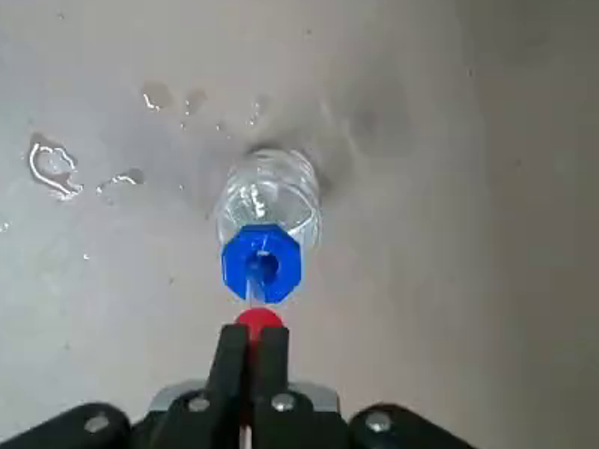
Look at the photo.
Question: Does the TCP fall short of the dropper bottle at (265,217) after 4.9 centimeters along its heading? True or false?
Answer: True.

